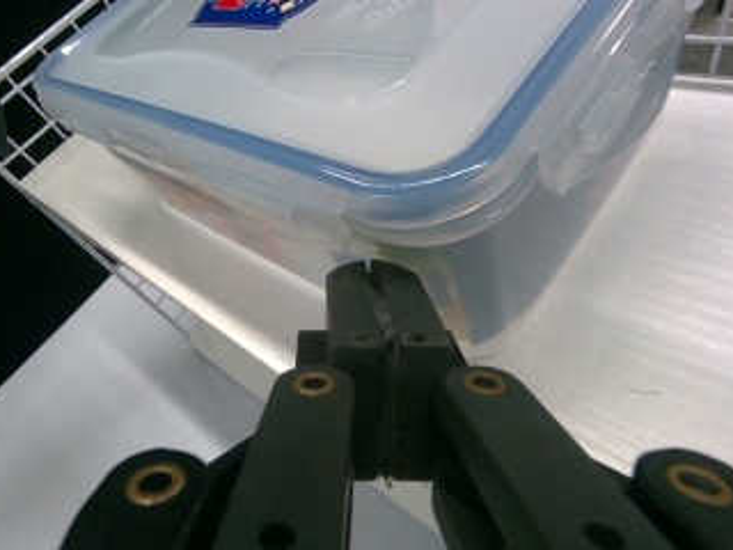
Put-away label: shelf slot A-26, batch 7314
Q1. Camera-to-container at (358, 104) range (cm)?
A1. Roughly 10.0 centimetres from the viewpoint.

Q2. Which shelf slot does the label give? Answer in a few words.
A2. Slot A-26

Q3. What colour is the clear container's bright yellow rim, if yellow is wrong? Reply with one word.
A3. Blue

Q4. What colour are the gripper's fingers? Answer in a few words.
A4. Black, or very dark grey

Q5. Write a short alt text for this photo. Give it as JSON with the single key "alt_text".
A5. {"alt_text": "A dark robot gripper in front of a clear plastic food container with a lid, sitting on a pale surface beside white wire mesh."}

